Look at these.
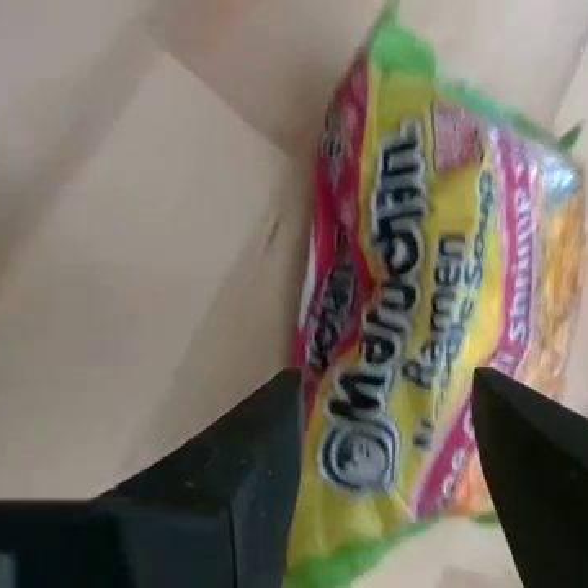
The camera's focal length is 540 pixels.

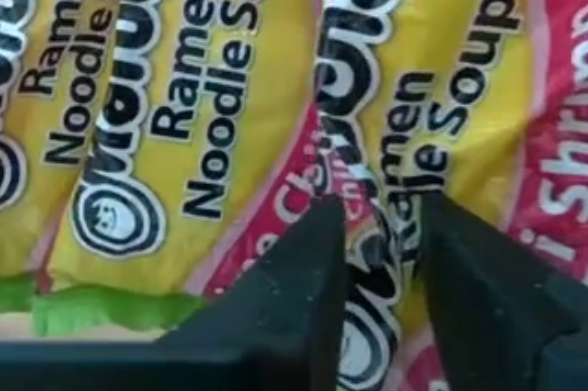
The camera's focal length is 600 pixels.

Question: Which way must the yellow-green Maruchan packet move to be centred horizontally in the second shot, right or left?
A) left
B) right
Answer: B

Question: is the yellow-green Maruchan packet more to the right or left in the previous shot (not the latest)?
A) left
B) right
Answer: B

